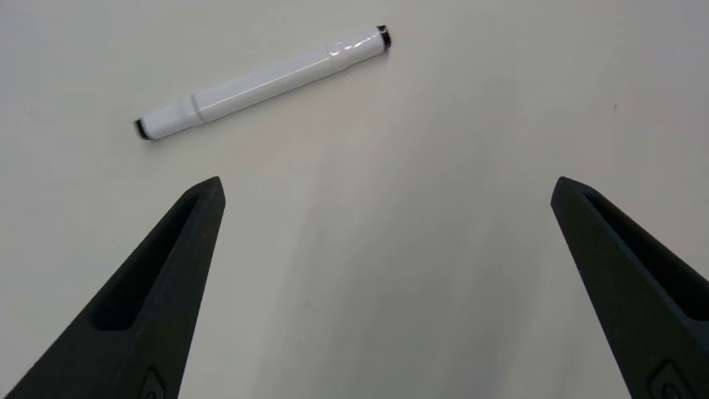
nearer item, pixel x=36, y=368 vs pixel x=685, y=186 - pixel x=36, y=368
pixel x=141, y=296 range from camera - 8.4 centimetres
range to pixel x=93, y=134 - 26.7 centimetres
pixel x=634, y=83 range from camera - 25.1 centimetres
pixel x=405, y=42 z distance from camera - 26.0 centimetres
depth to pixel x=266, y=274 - 25.7 centimetres
